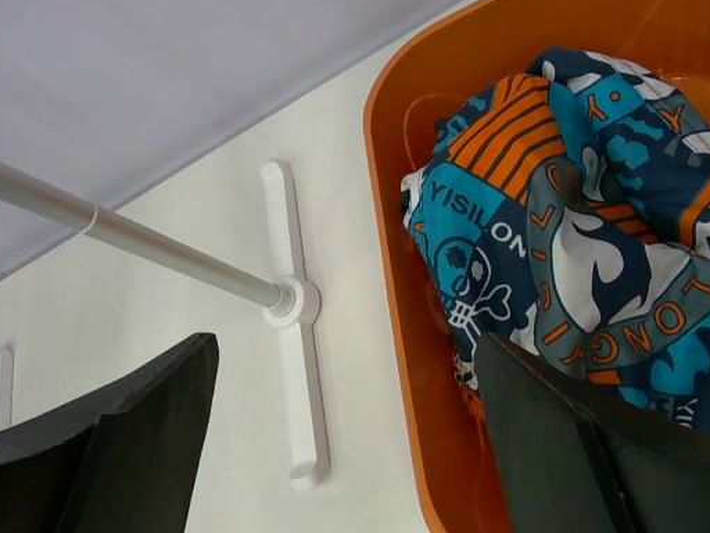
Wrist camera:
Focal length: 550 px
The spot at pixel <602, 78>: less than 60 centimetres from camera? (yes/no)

Yes

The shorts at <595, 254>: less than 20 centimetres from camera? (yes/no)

No

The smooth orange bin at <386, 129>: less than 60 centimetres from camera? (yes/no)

Yes

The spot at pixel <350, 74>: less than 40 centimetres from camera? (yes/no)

No

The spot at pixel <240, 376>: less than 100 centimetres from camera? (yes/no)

Yes

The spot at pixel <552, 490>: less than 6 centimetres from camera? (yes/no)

No

